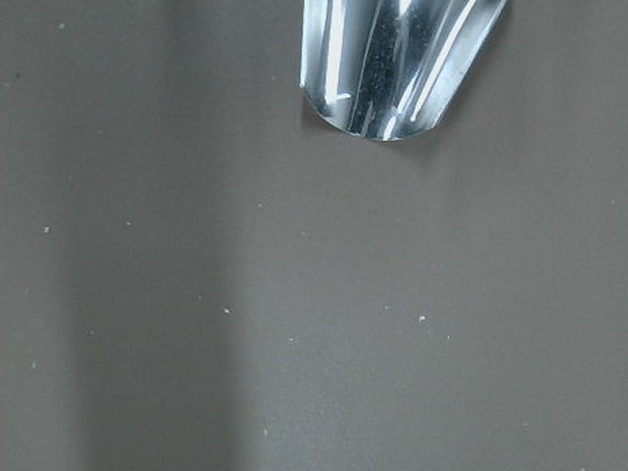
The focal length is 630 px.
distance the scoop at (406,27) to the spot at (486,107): 6 centimeters
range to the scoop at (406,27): 29 centimeters
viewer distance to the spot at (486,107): 32 centimeters
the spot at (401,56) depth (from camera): 30 centimeters
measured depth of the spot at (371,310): 33 centimeters
